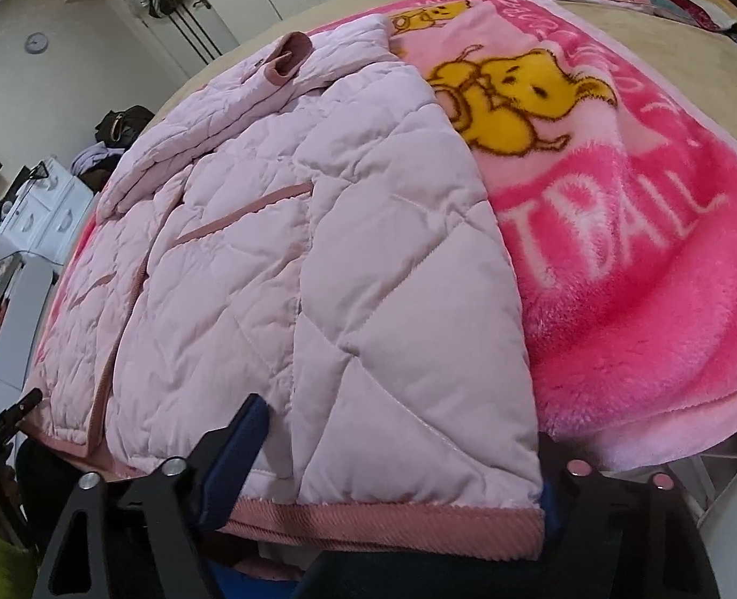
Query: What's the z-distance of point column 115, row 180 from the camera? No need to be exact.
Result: 15 inches
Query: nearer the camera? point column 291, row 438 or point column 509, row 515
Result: point column 509, row 515
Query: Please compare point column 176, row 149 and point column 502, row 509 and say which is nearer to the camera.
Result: point column 502, row 509
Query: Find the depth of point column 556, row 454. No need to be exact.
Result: 3 inches
